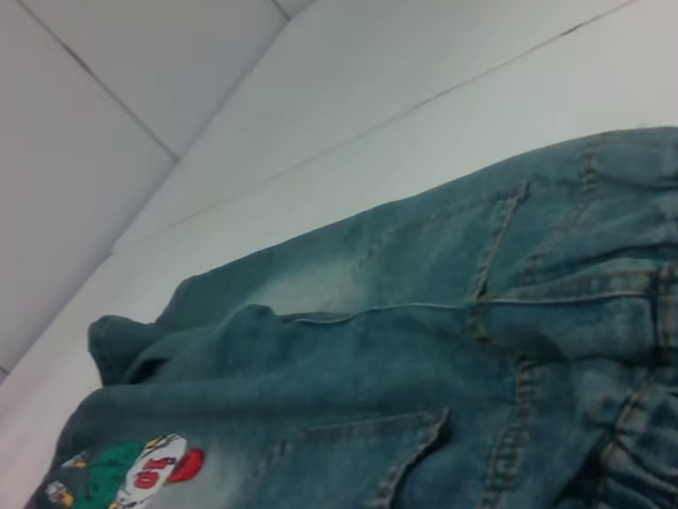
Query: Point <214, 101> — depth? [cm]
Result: 121.5 centimetres.
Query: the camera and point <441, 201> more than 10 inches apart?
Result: Yep.
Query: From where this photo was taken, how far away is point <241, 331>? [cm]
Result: 44.9 centimetres.
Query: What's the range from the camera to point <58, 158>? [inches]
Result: 40.3 inches.
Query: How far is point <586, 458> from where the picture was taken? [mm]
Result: 247 millimetres.
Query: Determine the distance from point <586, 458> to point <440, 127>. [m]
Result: 0.351 metres.
